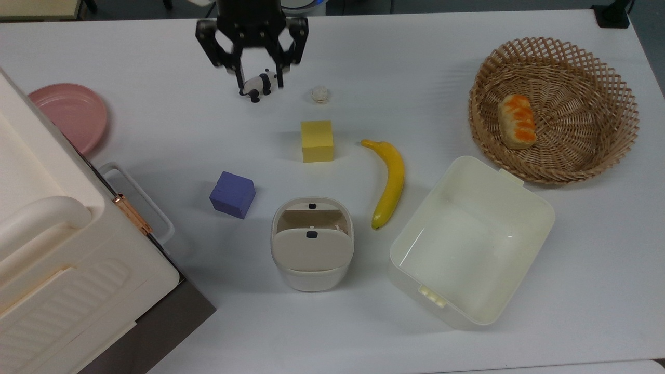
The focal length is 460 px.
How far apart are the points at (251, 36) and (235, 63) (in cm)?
4.9
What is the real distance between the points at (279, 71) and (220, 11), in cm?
12.0
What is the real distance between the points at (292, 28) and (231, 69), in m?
0.10
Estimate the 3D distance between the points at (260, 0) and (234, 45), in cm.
8.6
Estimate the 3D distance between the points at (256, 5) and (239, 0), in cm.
1.9
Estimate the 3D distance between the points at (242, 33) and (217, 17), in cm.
4.0
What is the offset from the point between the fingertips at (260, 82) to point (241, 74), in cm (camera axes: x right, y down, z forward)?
-2.4, -1.0, -1.1
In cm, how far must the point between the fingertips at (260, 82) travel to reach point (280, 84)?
3.2
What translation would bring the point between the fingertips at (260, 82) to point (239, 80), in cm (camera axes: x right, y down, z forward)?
-2.6, 0.1, -2.1
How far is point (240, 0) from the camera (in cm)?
50.6
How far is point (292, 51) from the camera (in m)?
0.60
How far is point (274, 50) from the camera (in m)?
0.59
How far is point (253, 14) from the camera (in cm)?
52.1
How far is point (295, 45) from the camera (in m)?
0.59
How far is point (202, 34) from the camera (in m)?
0.57
